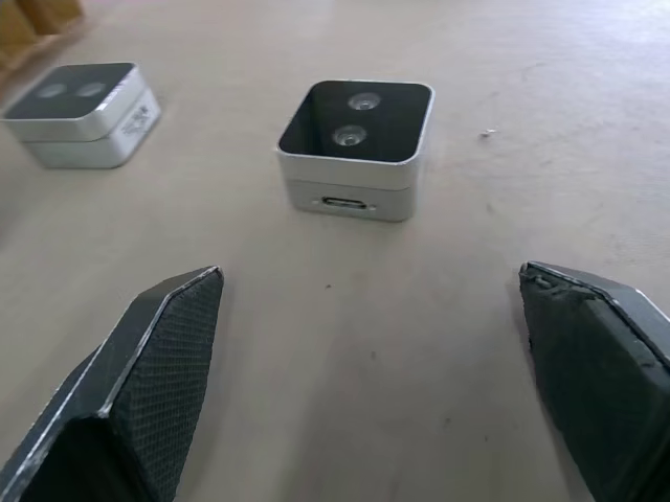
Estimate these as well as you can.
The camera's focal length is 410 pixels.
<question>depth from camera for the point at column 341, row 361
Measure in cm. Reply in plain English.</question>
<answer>That's 9.6 cm.</answer>
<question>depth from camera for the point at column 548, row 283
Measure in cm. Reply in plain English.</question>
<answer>That's 8.4 cm.</answer>
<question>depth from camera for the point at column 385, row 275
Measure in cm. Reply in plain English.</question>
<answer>That's 11.1 cm.</answer>
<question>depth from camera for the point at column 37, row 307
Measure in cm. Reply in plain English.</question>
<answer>That's 11.3 cm.</answer>
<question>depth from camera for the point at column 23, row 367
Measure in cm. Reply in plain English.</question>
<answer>That's 10.2 cm.</answer>
